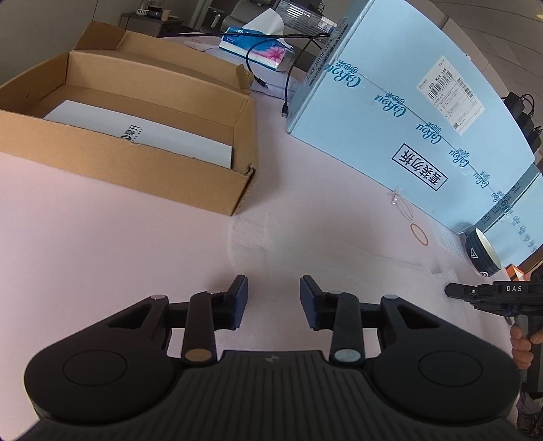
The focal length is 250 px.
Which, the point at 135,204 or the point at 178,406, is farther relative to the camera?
the point at 135,204

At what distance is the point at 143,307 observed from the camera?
0.287ft

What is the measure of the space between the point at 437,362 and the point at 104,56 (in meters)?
0.39

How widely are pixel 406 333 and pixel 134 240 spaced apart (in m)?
0.17

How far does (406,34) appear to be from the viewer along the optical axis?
0.793 ft

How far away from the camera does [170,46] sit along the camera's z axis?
0.35 metres

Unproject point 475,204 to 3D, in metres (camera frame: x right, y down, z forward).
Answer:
(0.442, -0.036, 0.421)

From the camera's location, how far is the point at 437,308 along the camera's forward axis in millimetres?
265

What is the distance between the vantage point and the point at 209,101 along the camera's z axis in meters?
0.28

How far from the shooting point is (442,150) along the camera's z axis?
0.36m

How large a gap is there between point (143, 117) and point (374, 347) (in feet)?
1.09

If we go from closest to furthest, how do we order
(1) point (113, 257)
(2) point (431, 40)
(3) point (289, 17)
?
(1) point (113, 257), (2) point (431, 40), (3) point (289, 17)

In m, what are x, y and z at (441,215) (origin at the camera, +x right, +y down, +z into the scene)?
(0.359, -0.012, 0.455)

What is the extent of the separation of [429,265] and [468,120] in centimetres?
25.5

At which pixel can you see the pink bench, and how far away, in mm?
(101, 237), 144 mm

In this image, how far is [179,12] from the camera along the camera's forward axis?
2256mm

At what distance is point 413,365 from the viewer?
0.162 feet

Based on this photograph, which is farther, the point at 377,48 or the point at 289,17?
the point at 289,17
